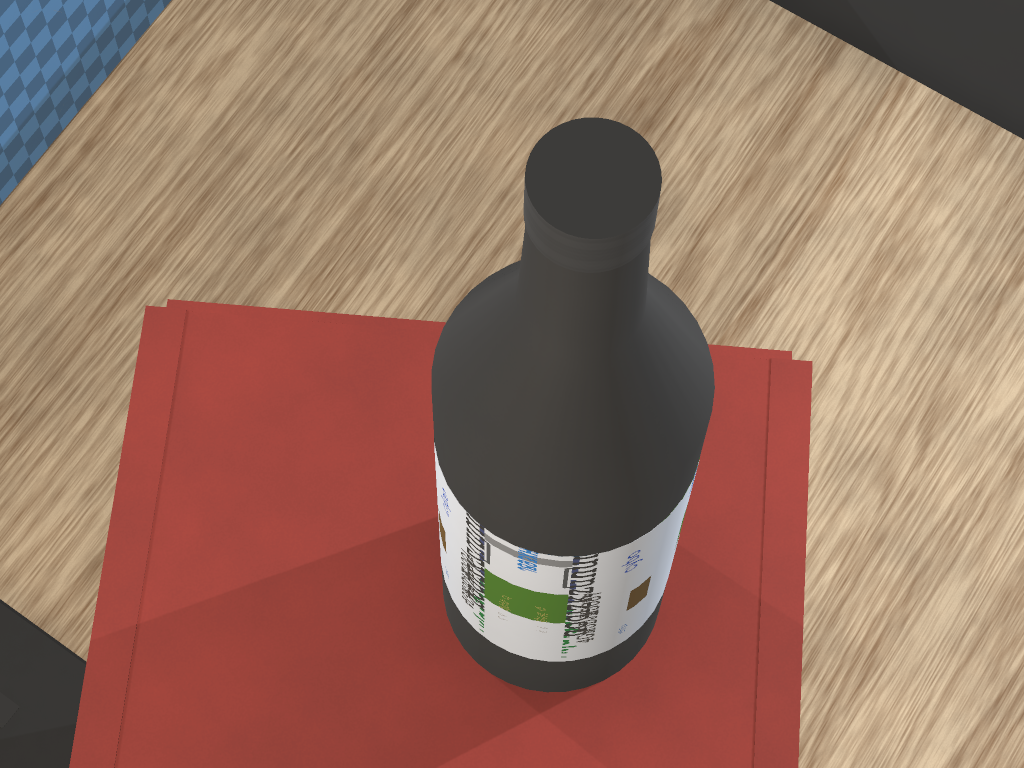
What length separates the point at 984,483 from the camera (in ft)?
4.457

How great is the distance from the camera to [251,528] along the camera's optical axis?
29.79 inches

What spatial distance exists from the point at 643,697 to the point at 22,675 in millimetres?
654

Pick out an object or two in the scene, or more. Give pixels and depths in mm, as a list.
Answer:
- bottle (568,423): 540 mm

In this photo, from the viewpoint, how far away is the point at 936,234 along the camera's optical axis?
1.425 meters

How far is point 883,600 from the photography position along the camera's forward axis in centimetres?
132.8

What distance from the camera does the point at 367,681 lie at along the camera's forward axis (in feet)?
2.415

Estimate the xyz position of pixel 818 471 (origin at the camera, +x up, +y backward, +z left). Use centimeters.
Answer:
(-5.5, -136.0, -19.3)

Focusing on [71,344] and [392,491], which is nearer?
[392,491]

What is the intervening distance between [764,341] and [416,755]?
712 mm

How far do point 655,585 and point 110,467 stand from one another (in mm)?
747

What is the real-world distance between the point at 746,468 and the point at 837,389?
627 millimetres

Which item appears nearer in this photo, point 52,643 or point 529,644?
point 529,644

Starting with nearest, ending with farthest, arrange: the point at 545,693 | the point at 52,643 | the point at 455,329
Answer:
the point at 455,329 < the point at 545,693 < the point at 52,643

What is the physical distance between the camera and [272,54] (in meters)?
1.471

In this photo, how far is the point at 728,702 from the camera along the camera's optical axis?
73.5 cm

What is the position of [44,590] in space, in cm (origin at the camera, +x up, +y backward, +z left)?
(-12.7, -132.4, 28.7)

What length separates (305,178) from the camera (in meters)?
1.435
